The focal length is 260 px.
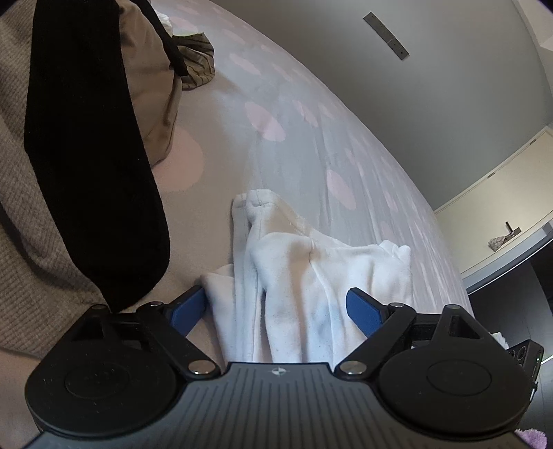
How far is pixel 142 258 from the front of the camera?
0.380 ft

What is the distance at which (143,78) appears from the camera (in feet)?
0.470

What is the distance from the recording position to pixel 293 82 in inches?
22.59

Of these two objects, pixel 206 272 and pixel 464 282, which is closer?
pixel 206 272

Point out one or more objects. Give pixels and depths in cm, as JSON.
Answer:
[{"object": "white garment", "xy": [311, 276], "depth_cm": 17.0}]

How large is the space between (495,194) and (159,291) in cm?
280.5

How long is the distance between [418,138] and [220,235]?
7.434ft

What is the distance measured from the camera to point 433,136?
72.83 inches

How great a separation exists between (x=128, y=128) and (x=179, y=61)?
120 mm

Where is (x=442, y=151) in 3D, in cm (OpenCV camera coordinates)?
(151.1, -71.4, 192.8)

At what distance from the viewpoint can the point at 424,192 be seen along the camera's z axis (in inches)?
89.58

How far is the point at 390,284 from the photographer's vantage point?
22.8 cm

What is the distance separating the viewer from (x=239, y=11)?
1.313 meters

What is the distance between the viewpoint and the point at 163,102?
0.566 ft

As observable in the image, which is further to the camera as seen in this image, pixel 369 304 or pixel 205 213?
pixel 205 213

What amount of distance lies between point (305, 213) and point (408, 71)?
1978 mm

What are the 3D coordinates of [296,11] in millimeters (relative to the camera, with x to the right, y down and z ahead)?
(130, -1520, 1304)

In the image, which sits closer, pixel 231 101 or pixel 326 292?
pixel 326 292
